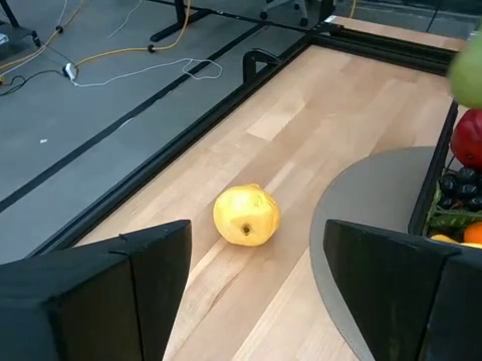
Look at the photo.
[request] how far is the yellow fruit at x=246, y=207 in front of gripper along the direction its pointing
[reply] Approximately 26.2 centimeters.
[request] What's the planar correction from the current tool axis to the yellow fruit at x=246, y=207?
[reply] 1.1 centimeters to the right, 10.3 centimeters down.
